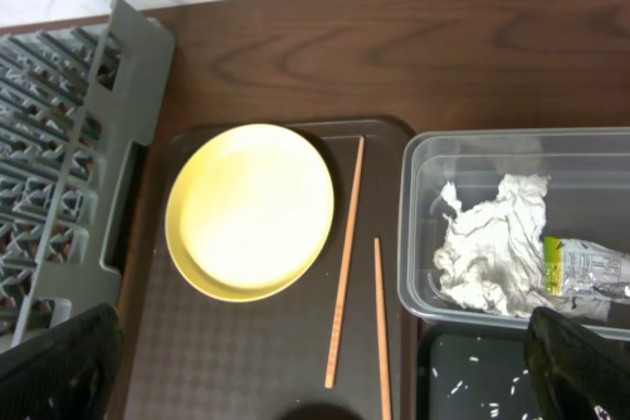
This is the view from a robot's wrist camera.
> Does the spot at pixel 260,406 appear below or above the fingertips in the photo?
below
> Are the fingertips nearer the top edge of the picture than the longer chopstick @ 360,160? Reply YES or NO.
NO
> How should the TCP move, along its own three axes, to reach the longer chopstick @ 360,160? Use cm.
4.0 cm to the right; 7.2 cm down; 32.0 cm forward
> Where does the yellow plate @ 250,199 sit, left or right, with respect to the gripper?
left
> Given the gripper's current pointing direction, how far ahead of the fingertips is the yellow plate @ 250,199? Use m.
0.320 m
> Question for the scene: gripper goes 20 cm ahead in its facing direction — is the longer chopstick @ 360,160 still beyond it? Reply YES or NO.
YES
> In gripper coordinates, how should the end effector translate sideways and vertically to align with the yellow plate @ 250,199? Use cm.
7.4 cm to the left; 11.7 cm down
